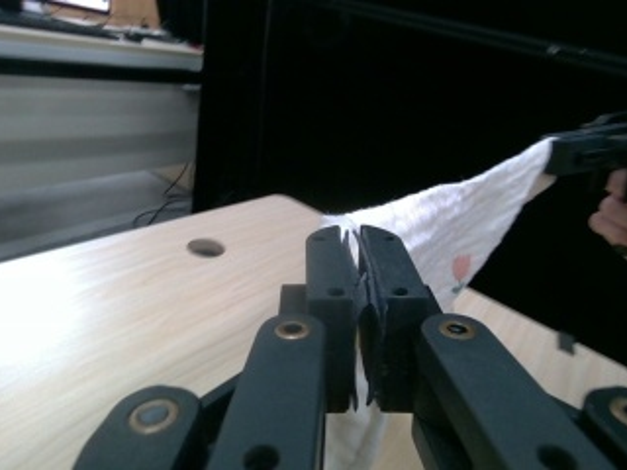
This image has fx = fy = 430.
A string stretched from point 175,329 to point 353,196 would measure 108.3 cm.
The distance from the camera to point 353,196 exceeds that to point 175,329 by 102.4 cm.
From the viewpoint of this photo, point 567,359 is 52.6 cm away.
